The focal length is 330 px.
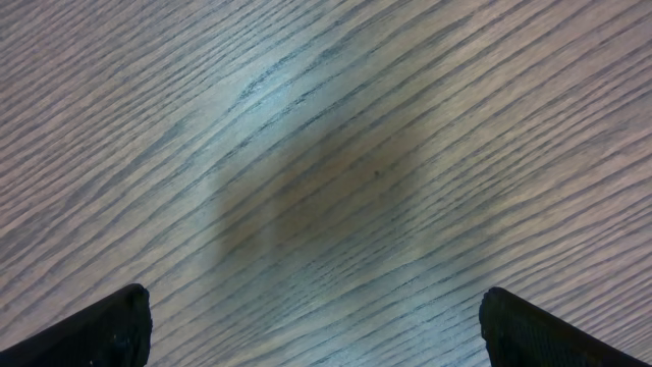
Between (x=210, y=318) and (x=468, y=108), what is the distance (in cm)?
17.4

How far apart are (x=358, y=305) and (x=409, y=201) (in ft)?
0.21

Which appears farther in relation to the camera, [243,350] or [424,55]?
[243,350]

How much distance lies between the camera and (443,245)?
174 millimetres

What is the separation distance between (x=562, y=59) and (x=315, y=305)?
17.6cm

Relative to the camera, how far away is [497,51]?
15.9 cm

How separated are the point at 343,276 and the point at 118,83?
149 millimetres

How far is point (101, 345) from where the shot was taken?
2.89 inches

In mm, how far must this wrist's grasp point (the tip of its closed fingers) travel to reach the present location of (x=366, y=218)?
82

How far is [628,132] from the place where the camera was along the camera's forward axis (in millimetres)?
166

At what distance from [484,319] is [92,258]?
0.612 feet

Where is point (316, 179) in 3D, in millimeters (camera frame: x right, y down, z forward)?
(-3, -1, 168)

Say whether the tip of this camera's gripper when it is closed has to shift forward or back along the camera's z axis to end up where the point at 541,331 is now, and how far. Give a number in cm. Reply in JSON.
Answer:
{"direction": "back", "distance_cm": 2.4}

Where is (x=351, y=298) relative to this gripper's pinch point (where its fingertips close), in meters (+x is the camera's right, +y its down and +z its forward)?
(0.016, 0.028, 0.084)

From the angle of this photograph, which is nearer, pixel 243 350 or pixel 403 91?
pixel 403 91

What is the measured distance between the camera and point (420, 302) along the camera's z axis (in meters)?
0.18

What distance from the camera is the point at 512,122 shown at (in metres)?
0.16

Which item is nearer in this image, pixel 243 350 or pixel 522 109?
pixel 522 109

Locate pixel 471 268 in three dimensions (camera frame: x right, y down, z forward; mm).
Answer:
(80, 46, 177)

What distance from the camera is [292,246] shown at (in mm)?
174

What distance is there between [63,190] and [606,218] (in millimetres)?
283

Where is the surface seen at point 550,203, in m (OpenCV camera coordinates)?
(0.119, 0.011, 0.171)

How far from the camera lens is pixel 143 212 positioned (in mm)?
170

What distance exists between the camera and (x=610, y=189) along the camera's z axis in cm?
17.0

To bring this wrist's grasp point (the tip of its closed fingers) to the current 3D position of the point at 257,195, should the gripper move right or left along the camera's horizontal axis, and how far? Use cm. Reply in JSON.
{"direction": "left", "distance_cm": 3.3}
